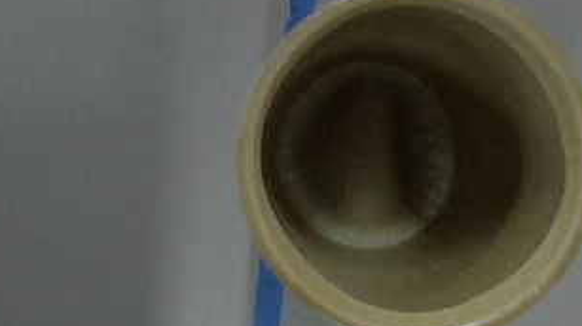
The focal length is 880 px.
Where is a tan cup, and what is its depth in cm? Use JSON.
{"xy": [421, 160], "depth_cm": 31.8}
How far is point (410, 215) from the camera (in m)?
0.319
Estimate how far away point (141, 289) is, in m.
0.328
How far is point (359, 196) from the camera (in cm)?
31.9
